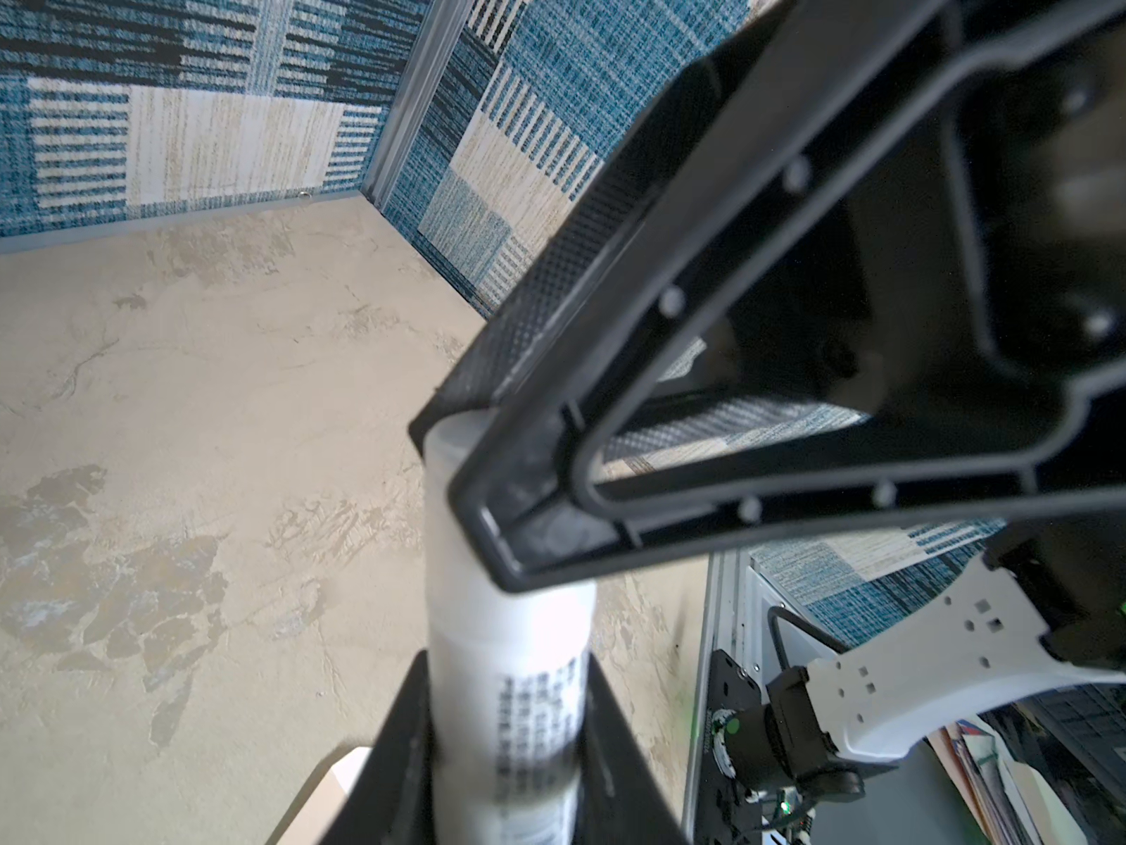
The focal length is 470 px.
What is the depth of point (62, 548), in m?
0.29
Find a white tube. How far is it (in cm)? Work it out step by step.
Location: (508, 658)
Opposite edges: (428, 629), (590, 626)
Size in the image = sqrt((590 - 428)^2 + (629 - 626)^2) = 162 px
True size: about 2.3 cm
Depth = focal length * true size / size in the image = 470 * 2.3 / 162 = 6.7 cm
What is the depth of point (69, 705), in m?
0.25
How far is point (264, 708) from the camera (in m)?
0.30
